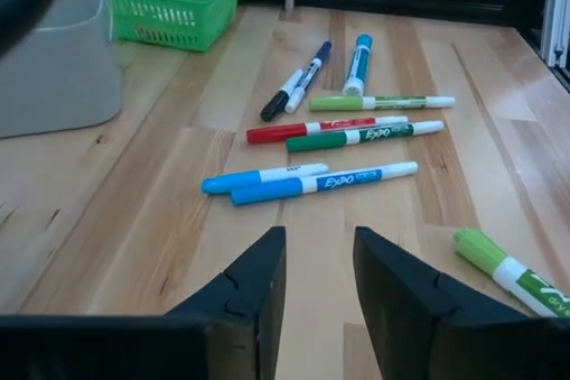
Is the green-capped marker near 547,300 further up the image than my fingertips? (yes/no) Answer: No.
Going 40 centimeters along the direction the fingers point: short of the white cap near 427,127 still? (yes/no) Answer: No.
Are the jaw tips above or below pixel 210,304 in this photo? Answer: Above.
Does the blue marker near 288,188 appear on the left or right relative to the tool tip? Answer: left
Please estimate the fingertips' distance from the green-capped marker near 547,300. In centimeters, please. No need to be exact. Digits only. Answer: 15
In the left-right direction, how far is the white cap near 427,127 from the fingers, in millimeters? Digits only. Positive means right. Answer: +105
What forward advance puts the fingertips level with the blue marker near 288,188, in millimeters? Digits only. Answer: 131
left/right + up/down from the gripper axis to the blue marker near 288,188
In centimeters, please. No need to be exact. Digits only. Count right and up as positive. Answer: [-1, -3]
